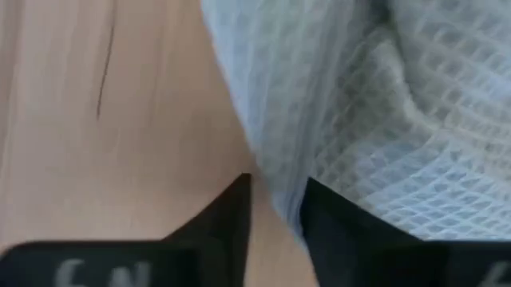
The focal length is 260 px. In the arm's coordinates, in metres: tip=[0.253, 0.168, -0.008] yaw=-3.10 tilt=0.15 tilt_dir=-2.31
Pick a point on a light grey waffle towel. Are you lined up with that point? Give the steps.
Light grey waffle towel: at (368, 80)
Spot straight below the gripper: (280, 187)
Error right in the picture ~ 0.032 m
Error up in the picture ~ 0.044 m
Picture right, in the arm's axes = (cos(yaw), sin(yaw)) = (cos(-3.10), sin(-3.10)) = (-0.999, -0.042)
Picture up, in the arm's axes = (-sin(yaw), cos(yaw)) = (0.042, -0.999)
Move = error right * picture right + error up * picture up = 0.032 * (-0.999, -0.042) + 0.044 * (0.042, -0.999) = (-0.030, -0.045) m
Goal = tip + move = (0.253, 0.168) + (-0.030, -0.045) = (0.223, 0.123) m
Distance to move = sqrt((-0.030)**2 + (-0.045)**2) = 0.054 m
Lined up (within 0.02 m)? 0.054 >= 0.02, so no
